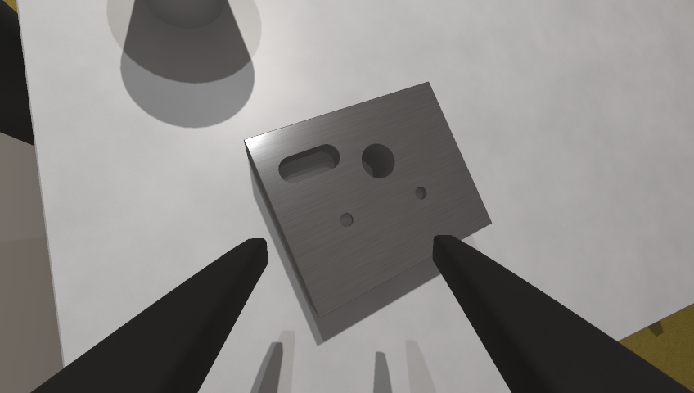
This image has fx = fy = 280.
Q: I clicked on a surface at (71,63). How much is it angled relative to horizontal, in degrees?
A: roughly 0 deg
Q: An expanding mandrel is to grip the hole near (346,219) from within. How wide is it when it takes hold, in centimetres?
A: roughly 1 centimeter
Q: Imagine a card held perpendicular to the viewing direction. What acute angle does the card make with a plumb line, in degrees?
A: roughly 72 deg
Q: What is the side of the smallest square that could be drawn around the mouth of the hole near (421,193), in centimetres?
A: roughly 1 centimeter
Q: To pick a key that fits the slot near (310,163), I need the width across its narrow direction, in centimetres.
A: roughly 2 centimeters
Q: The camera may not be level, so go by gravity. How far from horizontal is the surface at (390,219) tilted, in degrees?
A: roughly 0 deg
